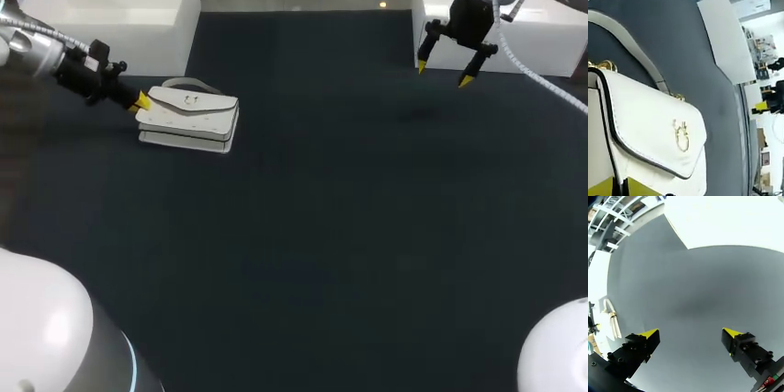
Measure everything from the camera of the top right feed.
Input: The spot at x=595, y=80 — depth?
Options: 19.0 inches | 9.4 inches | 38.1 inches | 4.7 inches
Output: 4.7 inches
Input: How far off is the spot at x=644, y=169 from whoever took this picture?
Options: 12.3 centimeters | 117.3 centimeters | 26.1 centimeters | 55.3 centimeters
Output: 12.3 centimeters
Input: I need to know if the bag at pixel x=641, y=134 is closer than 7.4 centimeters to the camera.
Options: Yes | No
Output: No
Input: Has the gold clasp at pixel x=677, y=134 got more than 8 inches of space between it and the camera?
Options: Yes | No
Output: No
